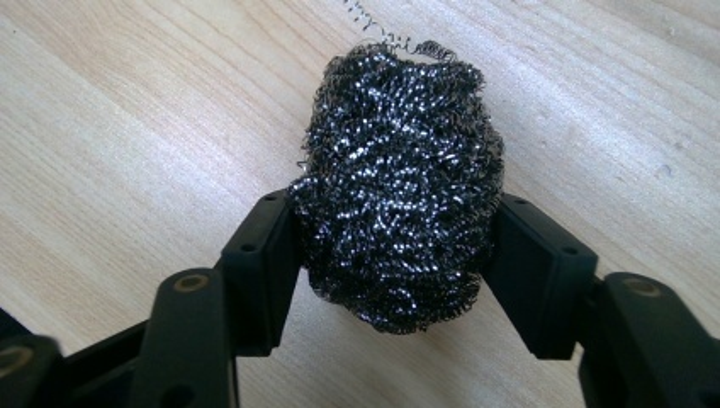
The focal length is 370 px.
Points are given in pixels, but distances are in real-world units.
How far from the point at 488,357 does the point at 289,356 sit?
0.069 meters

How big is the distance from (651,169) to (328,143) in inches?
4.08

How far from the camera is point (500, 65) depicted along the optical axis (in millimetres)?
117

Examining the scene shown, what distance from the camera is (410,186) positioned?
7.5 centimetres

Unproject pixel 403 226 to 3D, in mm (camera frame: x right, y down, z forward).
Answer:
(9, 5, 76)

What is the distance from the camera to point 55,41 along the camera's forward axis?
0.133 m

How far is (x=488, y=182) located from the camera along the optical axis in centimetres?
7.8

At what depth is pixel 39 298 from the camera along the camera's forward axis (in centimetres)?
13.9

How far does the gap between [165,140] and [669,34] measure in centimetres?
16.6

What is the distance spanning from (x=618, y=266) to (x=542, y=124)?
0.051 metres

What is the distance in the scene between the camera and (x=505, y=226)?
0.084 m

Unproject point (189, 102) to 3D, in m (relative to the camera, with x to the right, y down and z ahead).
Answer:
(-0.060, -0.035, 0.129)

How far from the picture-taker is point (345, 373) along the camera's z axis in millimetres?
129

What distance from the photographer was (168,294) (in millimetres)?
64

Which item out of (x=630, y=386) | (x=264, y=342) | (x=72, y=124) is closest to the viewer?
(x=630, y=386)

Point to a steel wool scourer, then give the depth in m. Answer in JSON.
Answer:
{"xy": [399, 182], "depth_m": 0.075}

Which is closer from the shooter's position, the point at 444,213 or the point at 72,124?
the point at 444,213

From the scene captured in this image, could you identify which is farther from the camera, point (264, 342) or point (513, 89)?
point (513, 89)
